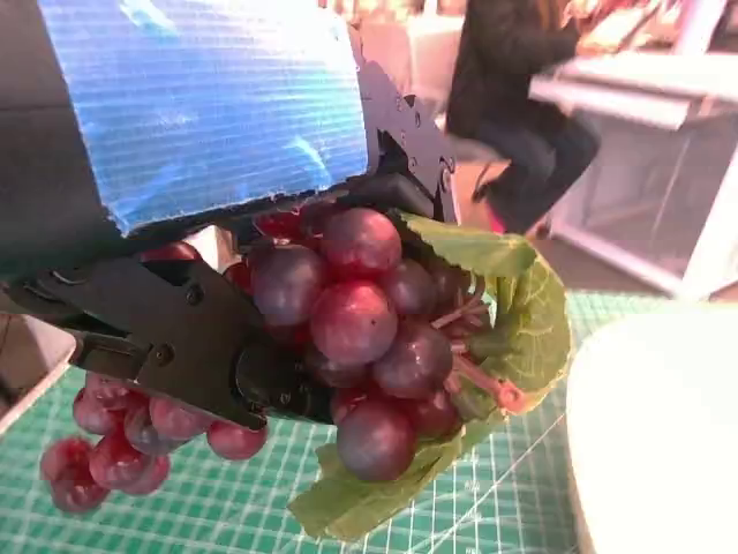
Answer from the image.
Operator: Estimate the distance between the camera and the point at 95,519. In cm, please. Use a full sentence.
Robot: The picture puts the point at 95,519 at a depth of 21.4 cm.
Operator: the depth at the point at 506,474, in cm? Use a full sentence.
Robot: The distance between the lens and the point at 506,474 is 23.2 cm.
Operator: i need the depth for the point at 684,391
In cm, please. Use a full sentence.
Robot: Judging by eye, the point at 684,391 is 25.1 cm from the camera.
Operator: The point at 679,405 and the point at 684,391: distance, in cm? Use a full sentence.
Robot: Taking depth into account, the point at 679,405 and the point at 684,391 are 0.8 cm apart.
